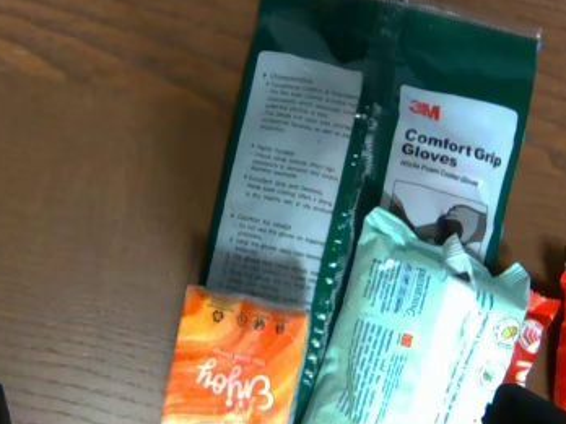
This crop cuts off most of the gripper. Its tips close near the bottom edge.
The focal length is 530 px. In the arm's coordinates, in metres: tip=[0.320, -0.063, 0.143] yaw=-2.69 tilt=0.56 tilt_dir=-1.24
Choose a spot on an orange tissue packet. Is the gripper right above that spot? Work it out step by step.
Orange tissue packet: pixel (233, 380)
Spot straight below the gripper: (219, 340)
Gap right in the image ≈ 0.006 m
Gap up in the image ≈ -0.015 m
Image right, in the arm's axes = (cos(yaw), sin(yaw)) = (cos(-2.69), sin(-2.69)) = (-0.900, -0.436)
Image up, in the arm's axes = (-sin(yaw), cos(yaw)) = (0.436, -0.900)
Move = gap right * image right + gap up * image up = 0.006 * (-0.900, -0.436) + (-0.015) * (0.436, -0.900) = (-0.012, 0.011) m
Goal = tip + move = (0.320, -0.063) + (-0.012, 0.011) = (0.308, -0.052) m
Length of the move = sqrt((-0.012)^2 + 0.011^2) = 0.016 m
Lined up (within 0.02 m)? 0.016 < 0.02, so yes
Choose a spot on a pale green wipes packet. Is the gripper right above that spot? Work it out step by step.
Pale green wipes packet: pixel (431, 314)
Spot straight below the gripper: (219, 340)
Gap right in the image ≈ 0.085 m
Gap up in the image ≈ 0.010 m
Image right, in the arm's axes = (cos(yaw), sin(yaw)) = (cos(-2.69), sin(-2.69)) = (-0.900, -0.436)
Image up, in the arm's axes = (-sin(yaw), cos(yaw)) = (0.436, -0.900)
Move = gap right * image right + gap up * image up = 0.085 * (-0.900, -0.436) + 0.010 * (0.436, -0.900) = (-0.072, -0.046) m
Goal = tip + move = (0.320, -0.063) + (-0.072, -0.046) = (0.248, -0.109) m
Length of the move = sqrt((-0.072)^2 + (-0.046)^2) = 0.085 m
Lined up (within 0.02 m)? 0.085 >= 0.02, so no
